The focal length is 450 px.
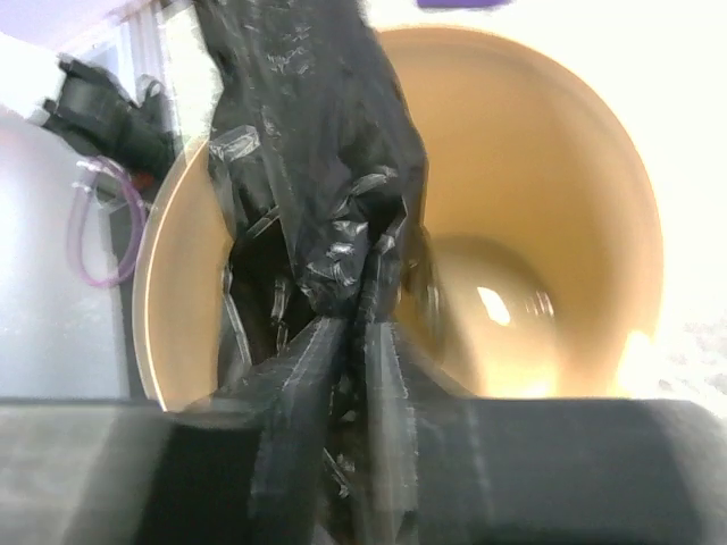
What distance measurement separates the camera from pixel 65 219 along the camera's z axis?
2.073 ft

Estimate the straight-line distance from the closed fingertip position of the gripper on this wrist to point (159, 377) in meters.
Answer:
0.118

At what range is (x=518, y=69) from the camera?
8.06 inches

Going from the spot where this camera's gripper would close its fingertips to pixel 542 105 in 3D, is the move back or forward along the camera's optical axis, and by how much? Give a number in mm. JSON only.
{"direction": "forward", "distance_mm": 59}

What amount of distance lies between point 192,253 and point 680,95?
445mm

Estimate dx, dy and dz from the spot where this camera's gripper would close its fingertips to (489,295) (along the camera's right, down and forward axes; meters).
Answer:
(0.113, 0.005, 0.260)

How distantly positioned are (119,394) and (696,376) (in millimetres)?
578

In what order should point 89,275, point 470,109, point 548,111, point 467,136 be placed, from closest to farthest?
point 548,111
point 470,109
point 467,136
point 89,275

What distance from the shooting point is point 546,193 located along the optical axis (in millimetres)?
253

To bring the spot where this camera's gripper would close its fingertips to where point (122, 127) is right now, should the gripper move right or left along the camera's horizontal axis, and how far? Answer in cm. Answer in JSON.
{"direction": "left", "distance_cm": 28.6}

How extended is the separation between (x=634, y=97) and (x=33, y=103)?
58.8 centimetres

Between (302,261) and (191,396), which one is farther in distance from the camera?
(191,396)

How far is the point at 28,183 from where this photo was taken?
682 millimetres

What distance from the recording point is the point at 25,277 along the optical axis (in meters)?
0.625

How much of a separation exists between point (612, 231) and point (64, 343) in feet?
2.073

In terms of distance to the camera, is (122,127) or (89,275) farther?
(89,275)

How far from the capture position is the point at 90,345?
0.552 metres

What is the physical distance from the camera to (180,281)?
241 mm

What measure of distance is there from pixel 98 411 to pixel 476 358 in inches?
15.28

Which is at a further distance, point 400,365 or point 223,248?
point 223,248

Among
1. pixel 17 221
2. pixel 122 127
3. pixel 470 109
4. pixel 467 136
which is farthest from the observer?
pixel 17 221

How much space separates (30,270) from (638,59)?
798 millimetres

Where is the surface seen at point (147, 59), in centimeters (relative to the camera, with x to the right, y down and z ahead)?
(-34.4, -32.2, 67.5)

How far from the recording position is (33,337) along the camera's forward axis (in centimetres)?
58.7

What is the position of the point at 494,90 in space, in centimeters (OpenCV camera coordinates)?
(6.1, -9.0, 22.3)

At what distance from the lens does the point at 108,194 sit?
613 mm

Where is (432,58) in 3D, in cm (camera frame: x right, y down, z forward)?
(3.0, -10.7, 22.5)
